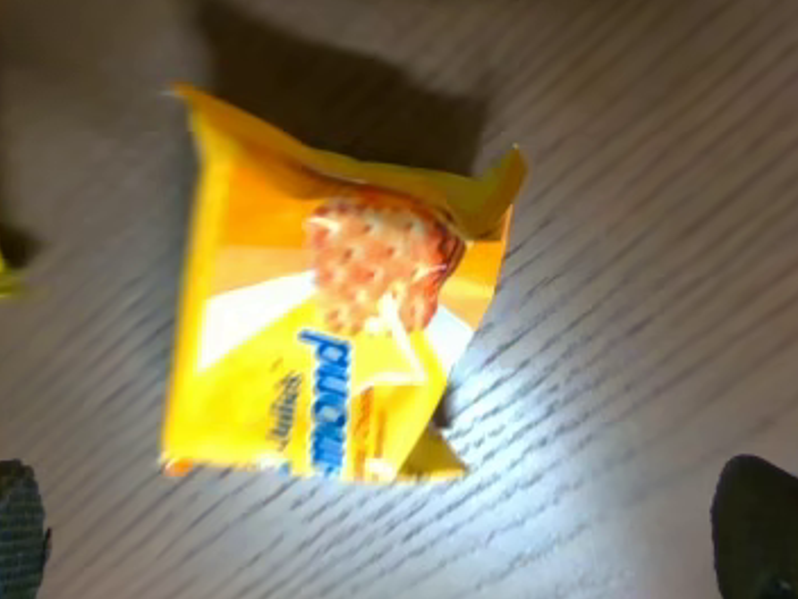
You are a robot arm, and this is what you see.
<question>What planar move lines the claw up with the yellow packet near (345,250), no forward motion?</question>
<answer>Roughly 0.3 centimetres left and 2.2 centimetres up.</answer>
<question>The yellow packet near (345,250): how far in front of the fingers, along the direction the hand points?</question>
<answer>Approx. 3.5 centimetres.</answer>
